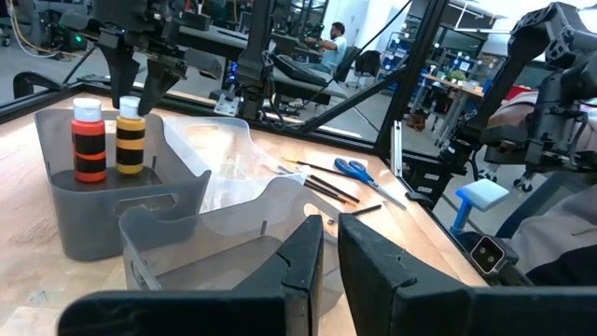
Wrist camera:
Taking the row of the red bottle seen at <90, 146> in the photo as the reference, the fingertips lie below it.
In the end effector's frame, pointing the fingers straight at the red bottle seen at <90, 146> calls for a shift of 271 mm to the left and 39 mm down.
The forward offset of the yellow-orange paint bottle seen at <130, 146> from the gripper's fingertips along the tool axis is 297 mm.
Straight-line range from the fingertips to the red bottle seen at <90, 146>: 377 mm.
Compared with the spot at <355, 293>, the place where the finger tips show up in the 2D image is higher.
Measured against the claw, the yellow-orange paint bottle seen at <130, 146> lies left.
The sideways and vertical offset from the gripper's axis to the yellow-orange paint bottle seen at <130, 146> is 242 mm to the left and 49 mm down.
